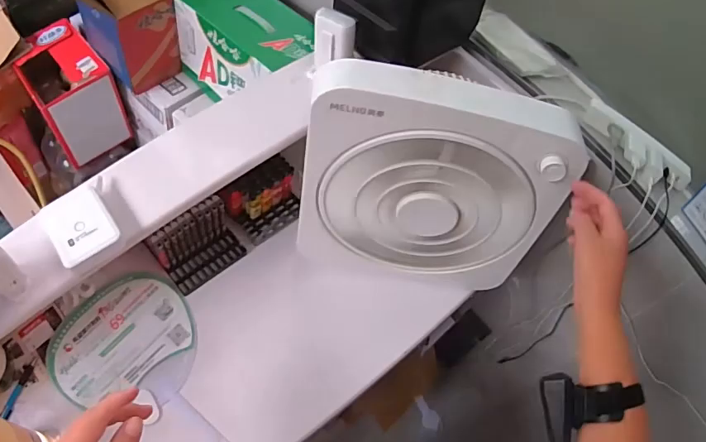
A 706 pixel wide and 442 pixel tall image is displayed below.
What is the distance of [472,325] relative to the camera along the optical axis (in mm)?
1256

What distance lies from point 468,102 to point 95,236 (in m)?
0.418

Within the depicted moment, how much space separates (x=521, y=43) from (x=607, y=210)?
43.6cm

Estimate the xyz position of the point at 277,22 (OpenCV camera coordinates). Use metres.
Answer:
(-0.118, -0.361, 0.868)

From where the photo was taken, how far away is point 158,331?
655 mm

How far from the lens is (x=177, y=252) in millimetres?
682

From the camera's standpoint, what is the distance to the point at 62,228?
0.502m

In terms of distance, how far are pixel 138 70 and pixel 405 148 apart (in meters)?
0.645

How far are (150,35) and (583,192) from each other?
810mm

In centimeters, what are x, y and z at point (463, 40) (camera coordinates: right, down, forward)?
(19.0, -29.0, 77.5)

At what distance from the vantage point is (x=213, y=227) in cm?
70.8

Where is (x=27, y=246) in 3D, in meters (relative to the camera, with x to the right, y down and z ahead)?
(-0.365, 0.021, 0.491)

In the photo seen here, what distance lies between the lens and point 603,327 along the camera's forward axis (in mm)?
443

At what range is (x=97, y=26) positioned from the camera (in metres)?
0.901

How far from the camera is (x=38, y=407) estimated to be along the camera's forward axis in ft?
1.804

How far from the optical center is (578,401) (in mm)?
434
